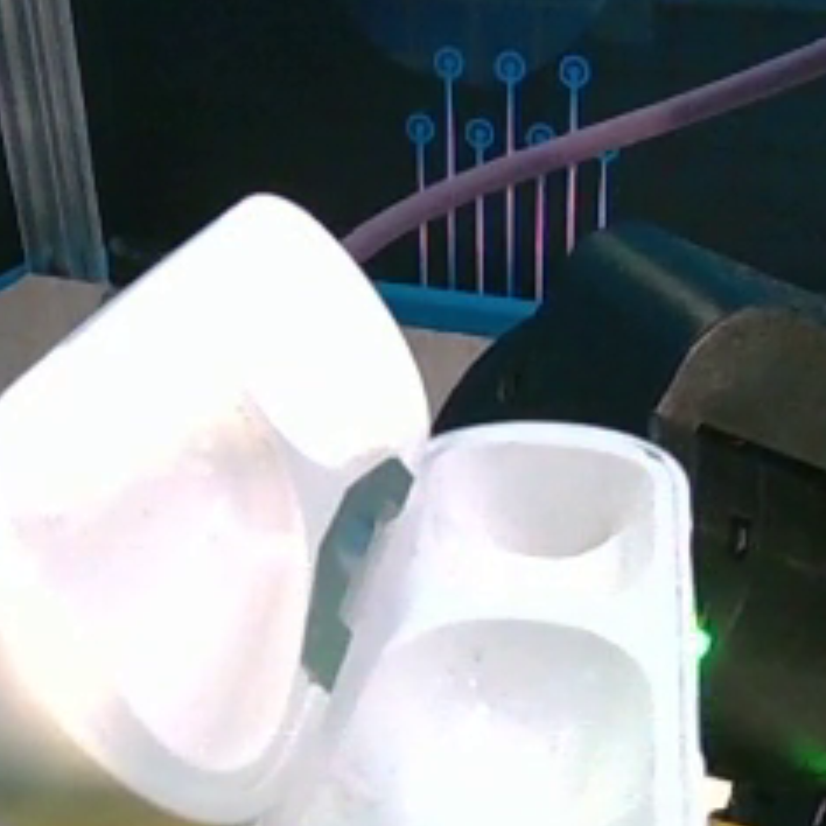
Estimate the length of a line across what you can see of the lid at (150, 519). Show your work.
Real size ≈ 2.2 cm
Edges: (18, 380), (324, 702)
Apparent size = √((324 − 18)² + (702 − 380)²) = 444 px
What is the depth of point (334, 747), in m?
0.065
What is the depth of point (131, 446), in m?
0.067
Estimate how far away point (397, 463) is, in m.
0.094
